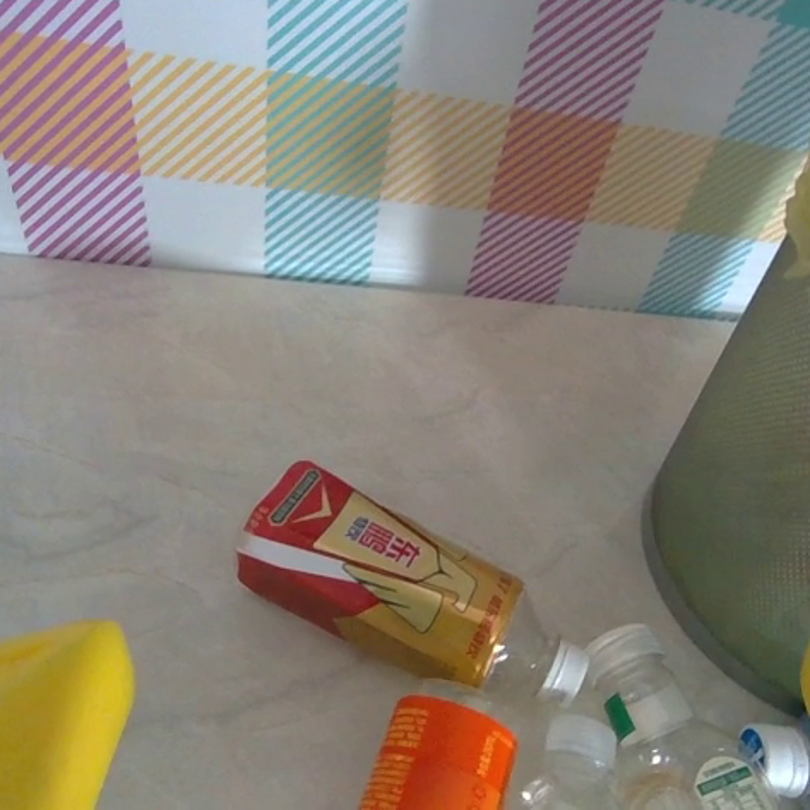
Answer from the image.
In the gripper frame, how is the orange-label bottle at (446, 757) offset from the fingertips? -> left by 0.3 inches, down by 7.0 inches, forward by 4.4 inches
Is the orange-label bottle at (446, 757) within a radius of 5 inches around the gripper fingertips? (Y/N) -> N
